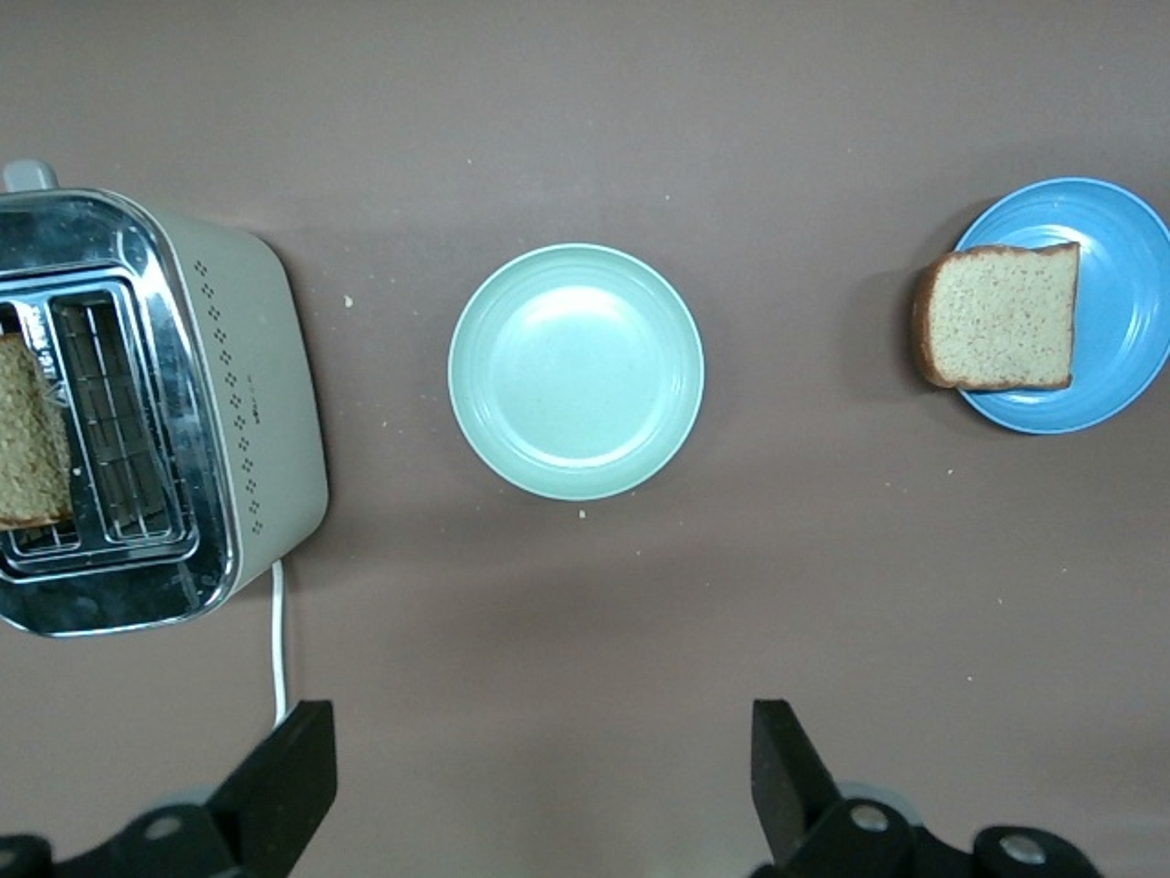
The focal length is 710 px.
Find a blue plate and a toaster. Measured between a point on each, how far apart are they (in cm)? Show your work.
Blue plate: at (1123, 315), depth: about 57.0 cm
Toaster: at (156, 315), depth: about 38.1 cm
Difference in the image plane: about 66.9 cm
Depth difference = 57.0 - 38.1 = 18.9 cm
Distance = sqrt(difference in the image plane^2 + depth difference^2) = sqrt(66.9^2 + 18.9^2) = 69.5 cm
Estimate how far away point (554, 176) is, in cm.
54.8
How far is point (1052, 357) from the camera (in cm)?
55.5
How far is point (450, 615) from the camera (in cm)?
60.6
